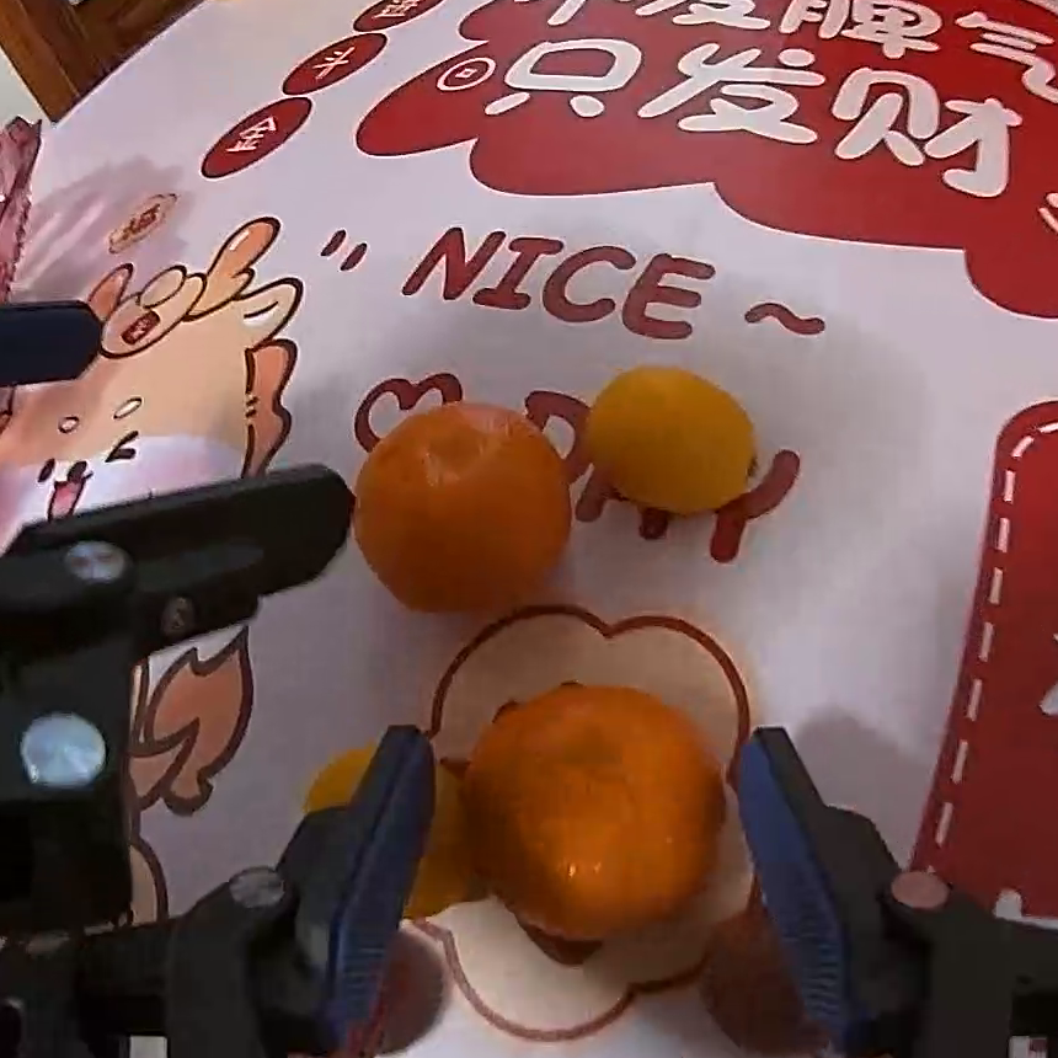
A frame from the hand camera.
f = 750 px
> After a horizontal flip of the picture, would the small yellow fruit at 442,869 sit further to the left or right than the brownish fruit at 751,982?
Right.
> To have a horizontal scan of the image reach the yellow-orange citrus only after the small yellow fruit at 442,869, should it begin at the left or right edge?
Left.
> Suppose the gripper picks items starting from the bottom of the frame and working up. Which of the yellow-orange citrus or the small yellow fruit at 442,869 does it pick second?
The yellow-orange citrus.
